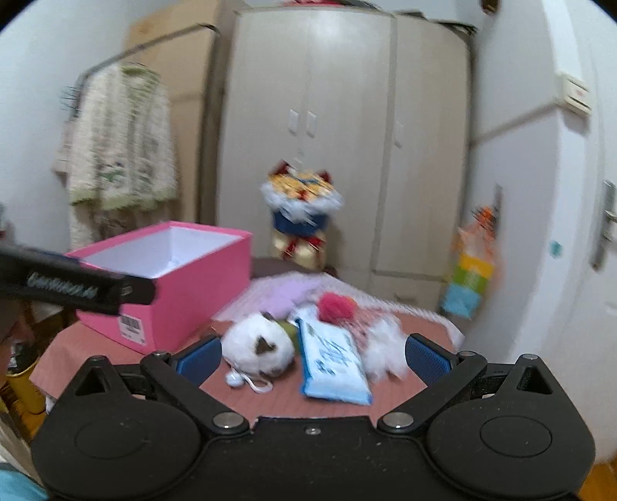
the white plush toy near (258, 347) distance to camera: 11.0 inches
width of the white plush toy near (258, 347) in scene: 2.9 inches
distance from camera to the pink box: 14.0 inches
